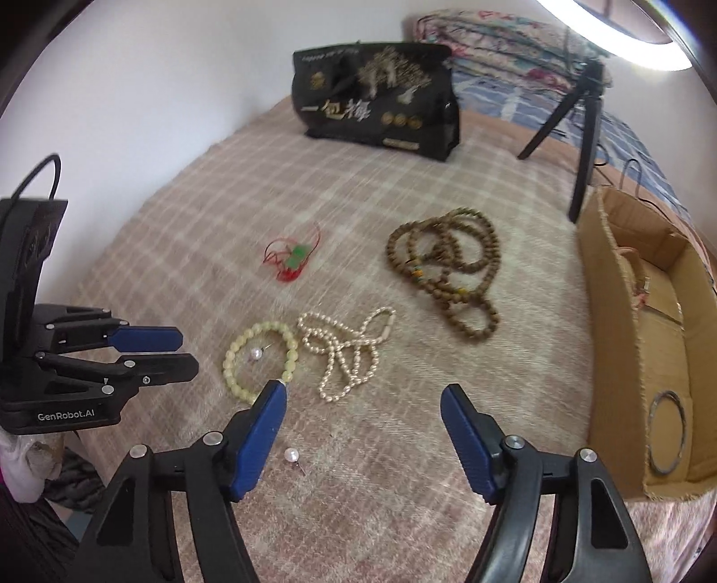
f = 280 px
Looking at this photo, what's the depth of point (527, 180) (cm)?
Roughly 26cm.
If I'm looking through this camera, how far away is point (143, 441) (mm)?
That's 156mm.
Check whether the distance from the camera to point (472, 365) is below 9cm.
no
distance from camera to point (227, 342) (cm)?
It's about 20cm away.
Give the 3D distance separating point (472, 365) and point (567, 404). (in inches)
Best guess: 3in.
